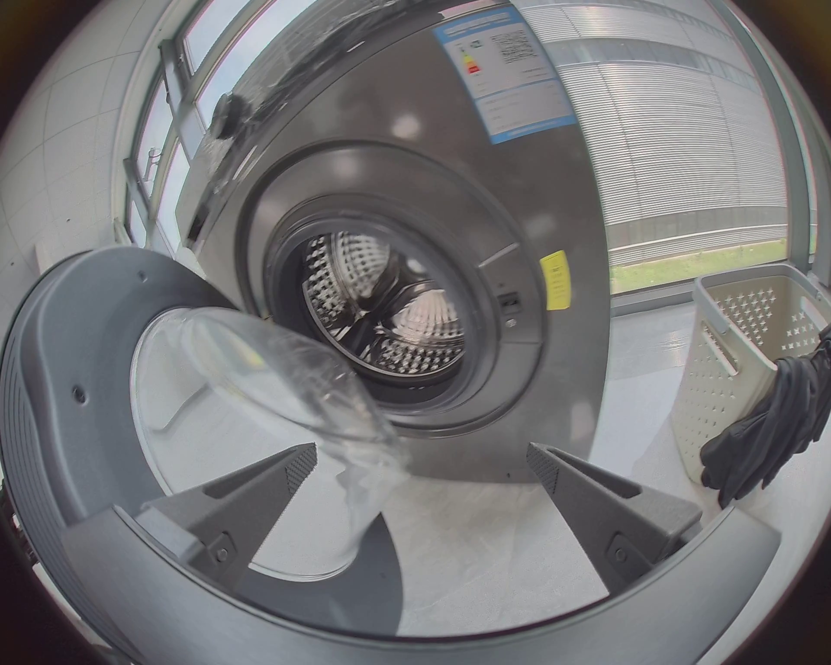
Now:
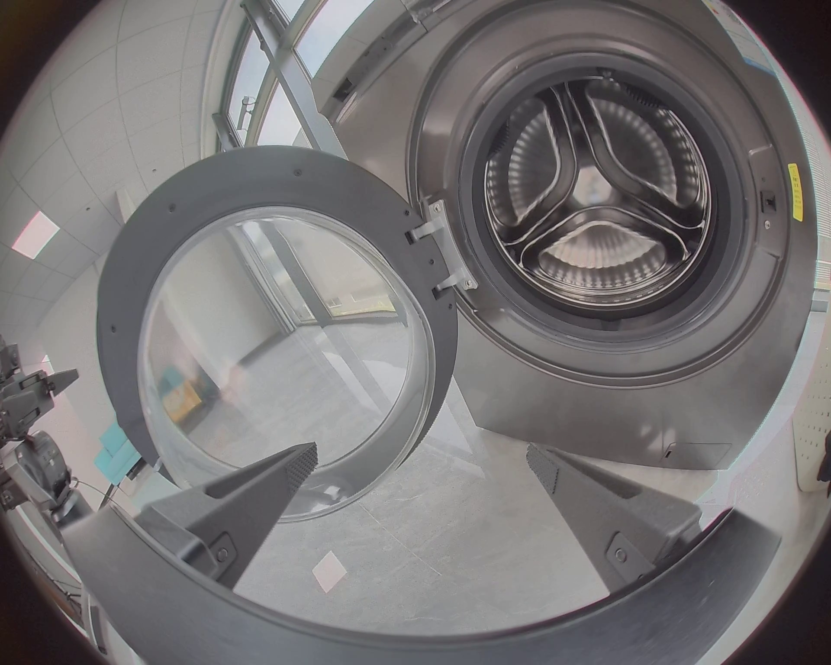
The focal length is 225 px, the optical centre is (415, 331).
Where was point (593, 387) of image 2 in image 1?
[415, 438]
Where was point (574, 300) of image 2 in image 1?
[392, 375]
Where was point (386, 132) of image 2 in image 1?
[228, 273]
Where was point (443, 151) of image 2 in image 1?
[263, 293]
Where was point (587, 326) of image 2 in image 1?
[395, 399]
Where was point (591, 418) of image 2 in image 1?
[430, 456]
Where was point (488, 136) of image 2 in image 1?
[286, 285]
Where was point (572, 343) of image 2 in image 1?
[386, 412]
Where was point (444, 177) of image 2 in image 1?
[269, 309]
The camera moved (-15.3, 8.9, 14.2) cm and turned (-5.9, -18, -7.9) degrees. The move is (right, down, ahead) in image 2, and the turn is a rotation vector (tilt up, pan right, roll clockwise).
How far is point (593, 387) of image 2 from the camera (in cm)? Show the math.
In image 1: (415, 438)
Lens distortion: too large to triangulate
Depth by eye ≈ 26.9 cm
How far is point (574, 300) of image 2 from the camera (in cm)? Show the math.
In image 1: (392, 375)
Lens distortion: too large to triangulate
Depth by eye ≈ 29.2 cm
